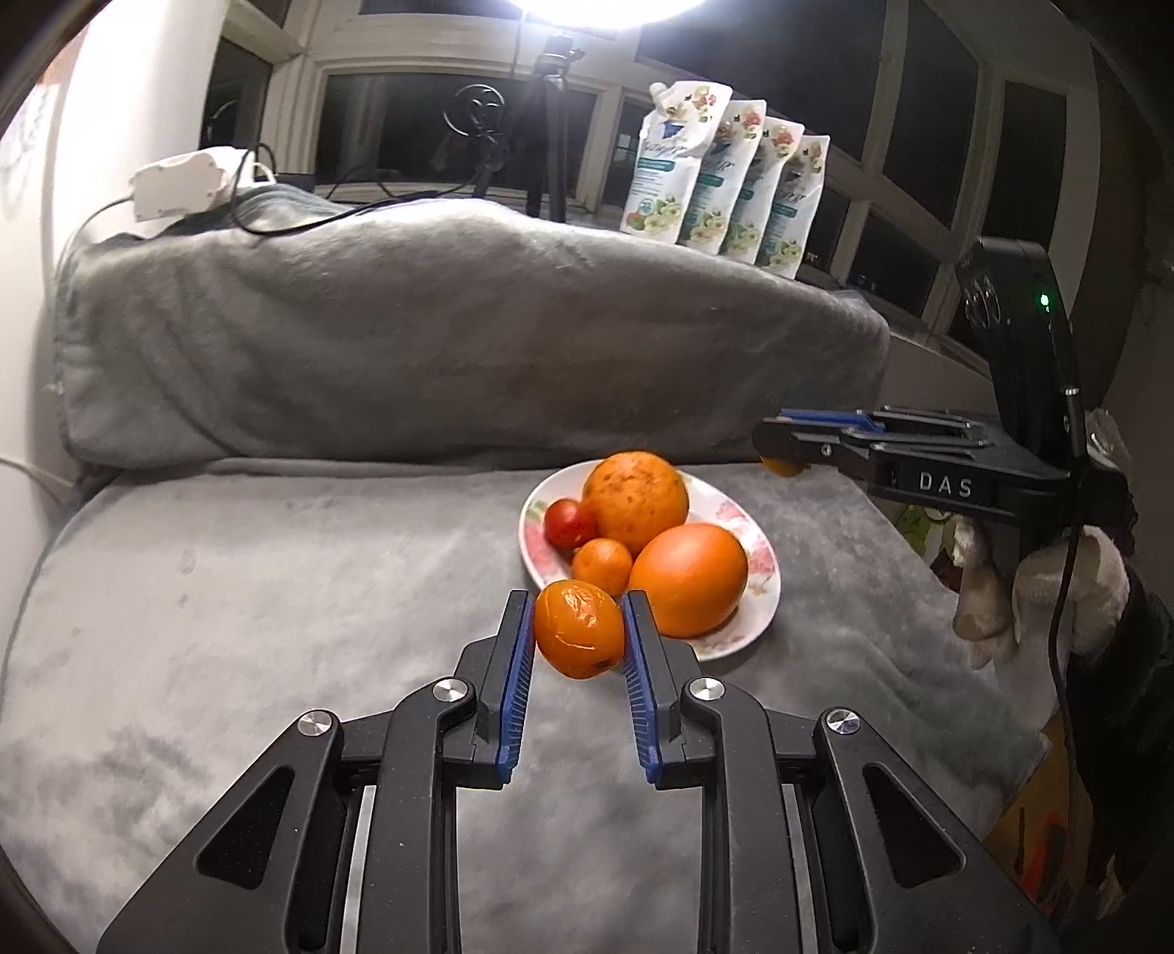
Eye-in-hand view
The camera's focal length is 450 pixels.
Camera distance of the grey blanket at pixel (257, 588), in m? 0.227 m
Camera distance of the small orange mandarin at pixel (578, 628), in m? 0.107 m
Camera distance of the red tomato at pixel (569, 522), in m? 0.278 m
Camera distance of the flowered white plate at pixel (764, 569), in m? 0.294 m
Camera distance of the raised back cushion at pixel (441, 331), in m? 0.285 m
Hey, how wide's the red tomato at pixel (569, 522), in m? 0.029 m
